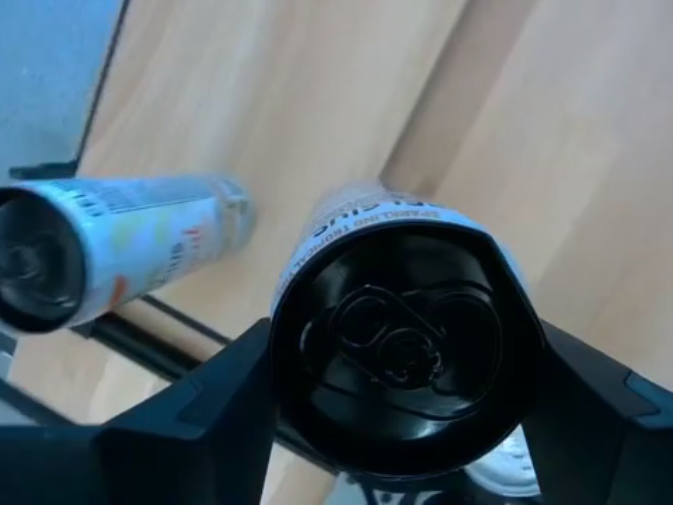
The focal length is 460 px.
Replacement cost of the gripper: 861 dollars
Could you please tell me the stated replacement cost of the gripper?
861 dollars
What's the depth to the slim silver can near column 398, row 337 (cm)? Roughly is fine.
9 cm.
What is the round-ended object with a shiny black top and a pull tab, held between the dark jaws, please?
A drink can
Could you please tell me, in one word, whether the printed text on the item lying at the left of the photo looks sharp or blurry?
Blurry
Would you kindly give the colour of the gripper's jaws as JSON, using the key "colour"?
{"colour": "black"}
